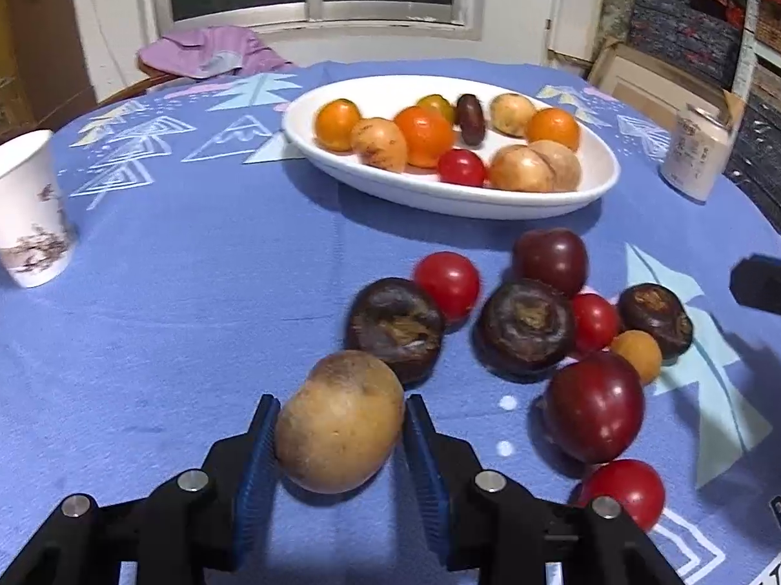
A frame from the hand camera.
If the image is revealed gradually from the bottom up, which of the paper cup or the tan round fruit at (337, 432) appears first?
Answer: the tan round fruit
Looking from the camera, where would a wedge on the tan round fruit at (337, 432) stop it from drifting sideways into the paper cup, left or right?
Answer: left
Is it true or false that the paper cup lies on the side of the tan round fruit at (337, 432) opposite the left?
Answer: false
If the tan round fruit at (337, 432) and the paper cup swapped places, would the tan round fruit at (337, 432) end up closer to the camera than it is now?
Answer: no
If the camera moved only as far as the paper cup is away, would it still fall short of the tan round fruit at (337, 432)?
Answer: no
